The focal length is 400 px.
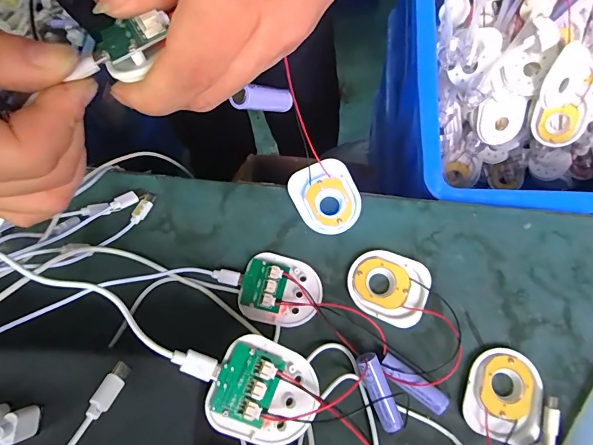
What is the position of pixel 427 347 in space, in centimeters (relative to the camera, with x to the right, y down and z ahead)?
(9.4, 8.9, 28.2)

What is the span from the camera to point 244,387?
0.674 ft

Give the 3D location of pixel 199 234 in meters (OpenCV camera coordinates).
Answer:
(-0.075, 0.009, 0.308)

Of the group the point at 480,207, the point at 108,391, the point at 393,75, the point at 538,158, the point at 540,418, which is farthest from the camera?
the point at 393,75

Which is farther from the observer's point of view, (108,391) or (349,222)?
(349,222)

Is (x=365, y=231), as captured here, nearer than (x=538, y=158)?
Yes

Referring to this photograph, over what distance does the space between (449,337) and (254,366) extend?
0.489ft

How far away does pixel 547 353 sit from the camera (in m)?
0.278

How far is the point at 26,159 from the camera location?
0.127 m

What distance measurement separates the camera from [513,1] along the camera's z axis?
1.282 ft

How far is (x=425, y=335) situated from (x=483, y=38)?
279 mm

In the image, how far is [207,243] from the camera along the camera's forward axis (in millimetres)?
306

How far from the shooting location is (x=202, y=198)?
315mm

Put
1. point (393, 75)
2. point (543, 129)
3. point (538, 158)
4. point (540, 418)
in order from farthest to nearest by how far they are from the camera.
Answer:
point (393, 75)
point (538, 158)
point (543, 129)
point (540, 418)

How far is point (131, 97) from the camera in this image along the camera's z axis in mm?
136

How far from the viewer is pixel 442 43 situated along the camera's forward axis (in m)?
0.368

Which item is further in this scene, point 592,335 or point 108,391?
point 592,335

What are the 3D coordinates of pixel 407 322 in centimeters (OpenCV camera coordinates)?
(7.9, 7.1, 28.1)

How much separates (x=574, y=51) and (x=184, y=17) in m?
0.390

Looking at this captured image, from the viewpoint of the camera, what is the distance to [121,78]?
0.460ft

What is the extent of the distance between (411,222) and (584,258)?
0.133m

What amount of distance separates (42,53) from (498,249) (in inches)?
11.84

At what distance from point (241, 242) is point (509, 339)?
0.681 ft
